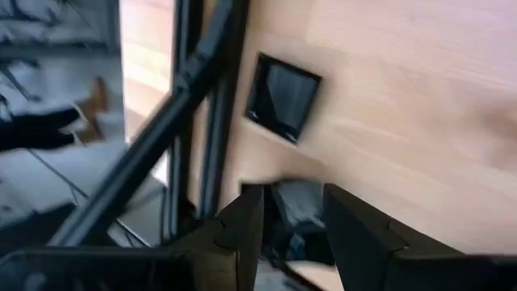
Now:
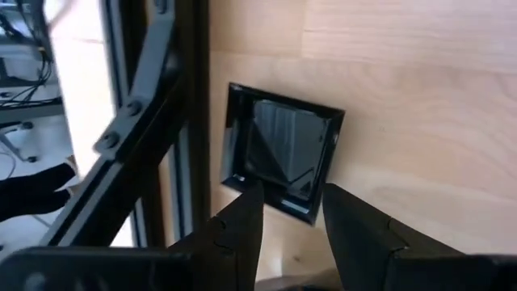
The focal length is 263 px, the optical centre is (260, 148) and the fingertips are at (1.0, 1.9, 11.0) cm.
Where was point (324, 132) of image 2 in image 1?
[309, 89]
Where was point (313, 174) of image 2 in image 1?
[299, 114]
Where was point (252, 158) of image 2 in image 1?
[264, 101]
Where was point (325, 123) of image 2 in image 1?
[311, 84]
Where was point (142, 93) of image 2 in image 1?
[205, 51]
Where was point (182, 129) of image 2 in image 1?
[221, 78]
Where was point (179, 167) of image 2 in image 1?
[215, 102]
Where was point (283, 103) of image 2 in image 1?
[288, 69]
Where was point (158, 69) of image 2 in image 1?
[216, 38]
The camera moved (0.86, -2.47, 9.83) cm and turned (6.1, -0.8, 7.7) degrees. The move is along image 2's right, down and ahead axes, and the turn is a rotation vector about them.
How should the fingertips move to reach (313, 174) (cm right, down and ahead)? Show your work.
Match in image 1: (299, 114)
Lens distortion: small
With the camera's turn undone = (299, 114) rotated by (-6.1, 0.8, -7.7) degrees = (299, 137)
Disparity in y = 137 - 174 = -37 px
Pixels from centre = 137 - 148 = -11 px
Depth = (focal length * move down - pixels from centre * move ahead) / disparity = (263 * (-2.47) - (-11) * 9.83) / (-37) = (-649.61 - (-108.13)) / (-37) = -541.48 / (-37) = 14.6 cm
Right of the camera = (x - centre x) * depth / focal length = (313 - 260) * 14.6 / 263 = 2.9 cm
Down from the camera = (y - centre y) * depth / focal length = (174 - 148) * 14.6 / 263 = 1.4 cm
Offset = (right, down, depth) - fingertips = (2.9, 1.4, 14.6) - (1.0, 1.9, 11.0) = (1.9, -0.5, 3.6) cm
Between the fingers? no
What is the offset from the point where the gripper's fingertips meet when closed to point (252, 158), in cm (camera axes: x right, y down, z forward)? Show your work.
Match in image 1: (264, 101)
Lens distortion: small
With the camera's turn undone = (264, 101) rotated by (-6.1, 0.8, -7.7) degrees = (263, 129)
Disparity in y = 129 - 158 = -29 px
Pixels from centre = 129 - 148 = -19 px
Depth = (focal length * move down - pixels from centre * move ahead) / disparity = (263 * (-2.47) - (-19) * 9.83) / (-29) = (-649.61 - (-186.77)) / (-29) = -462.84 / (-29) = 16.0 cm
Right of the camera = (x - centre x) * depth / focal length = (252 - 260) * 16.0 / 263 = -0.5 cm
Down from the camera = (y - centre y) * depth / focal length = (158 - 148) * 16.0 / 263 = 0.6 cm
Offset = (right, down, depth) - fingertips = (-0.5, 0.6, 16.0) - (1.0, 1.9, 11.0) = (-1.5, -1.3, 5.0) cm
Between the fingers? no
